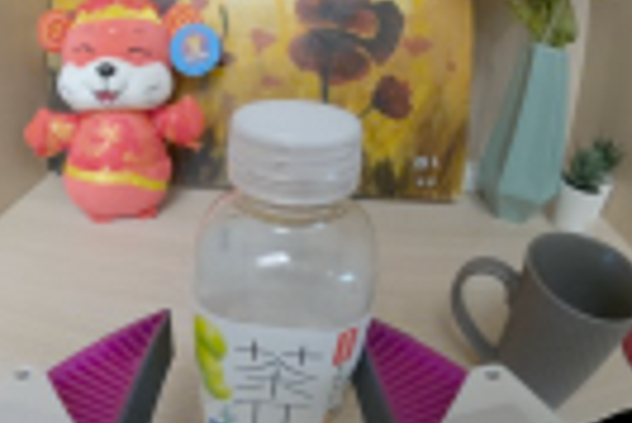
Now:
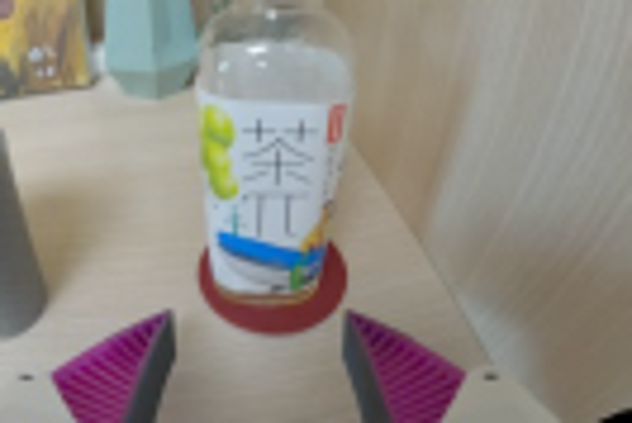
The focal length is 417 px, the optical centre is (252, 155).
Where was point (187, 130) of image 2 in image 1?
hidden
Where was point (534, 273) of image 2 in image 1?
out of view
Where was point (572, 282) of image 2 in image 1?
out of view
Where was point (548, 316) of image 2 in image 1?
out of view
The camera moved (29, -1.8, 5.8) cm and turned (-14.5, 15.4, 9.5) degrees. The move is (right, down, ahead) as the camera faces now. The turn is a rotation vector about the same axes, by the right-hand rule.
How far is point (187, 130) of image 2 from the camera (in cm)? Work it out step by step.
In image 1: hidden, so can't triangulate
Depth: about 37.2 cm
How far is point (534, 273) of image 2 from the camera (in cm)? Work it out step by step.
In image 1: out of view, so can't triangulate
Depth: about 15.6 cm
